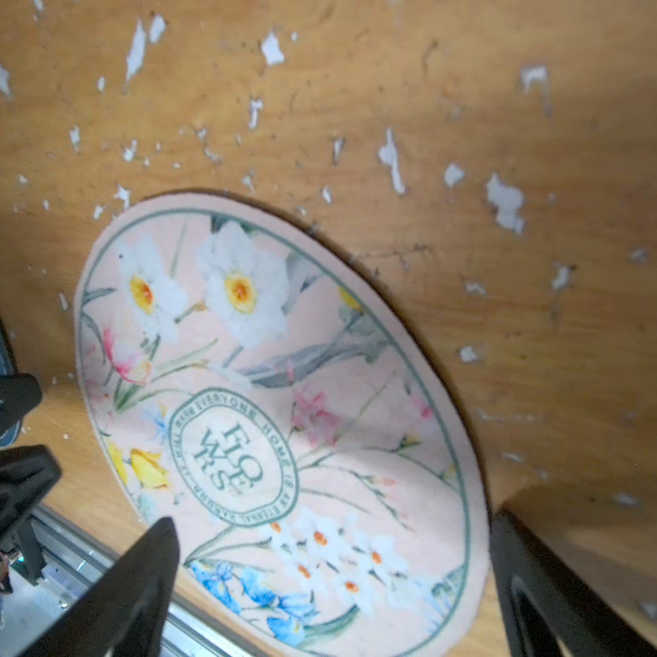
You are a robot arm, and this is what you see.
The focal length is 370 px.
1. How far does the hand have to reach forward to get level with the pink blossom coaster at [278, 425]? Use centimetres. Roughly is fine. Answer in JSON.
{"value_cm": 3}
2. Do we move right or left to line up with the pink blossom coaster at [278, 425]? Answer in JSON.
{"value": "left"}
